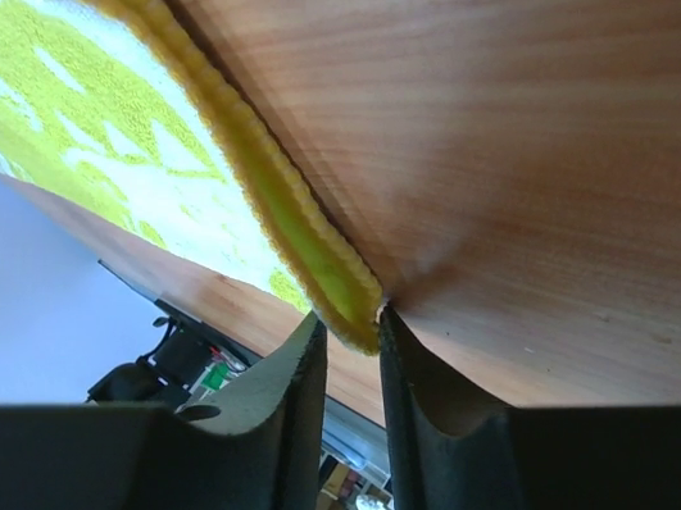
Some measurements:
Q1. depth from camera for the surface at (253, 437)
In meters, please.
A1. About 0.042 m.

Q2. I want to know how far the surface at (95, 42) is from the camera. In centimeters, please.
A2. About 9.5 cm.

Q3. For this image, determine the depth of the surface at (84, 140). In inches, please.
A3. Maybe 6.6 in.

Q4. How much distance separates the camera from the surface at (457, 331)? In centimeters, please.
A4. The surface at (457, 331) sits about 12.8 cm away.

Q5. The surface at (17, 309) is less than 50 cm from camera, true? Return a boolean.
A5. False

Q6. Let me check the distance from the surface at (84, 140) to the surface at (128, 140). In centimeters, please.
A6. ~4.2 cm

